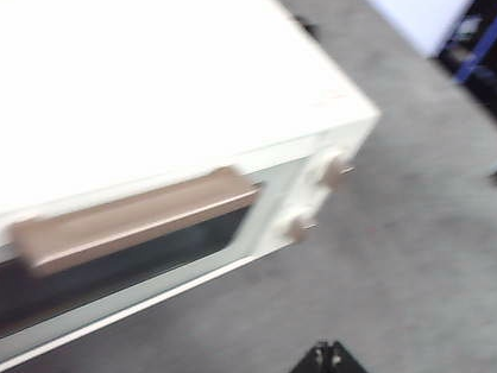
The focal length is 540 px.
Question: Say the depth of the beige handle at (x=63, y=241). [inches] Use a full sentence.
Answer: From the viewpoint of this photo, the beige handle at (x=63, y=241) is 9.8 in away.

